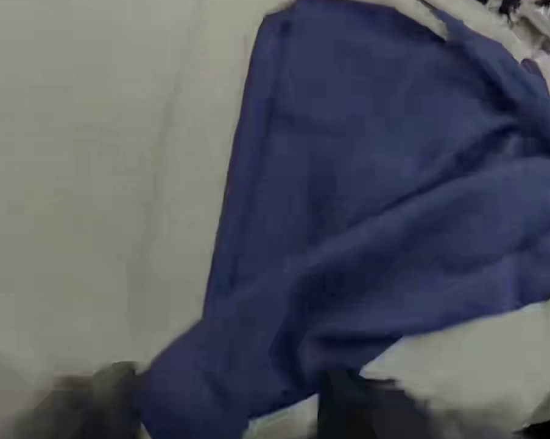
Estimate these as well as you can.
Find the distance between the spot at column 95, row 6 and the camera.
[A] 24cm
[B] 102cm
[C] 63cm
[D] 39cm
A
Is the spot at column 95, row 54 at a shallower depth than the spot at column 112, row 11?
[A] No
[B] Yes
B
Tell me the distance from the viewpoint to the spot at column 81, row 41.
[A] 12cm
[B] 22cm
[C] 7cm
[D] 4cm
B
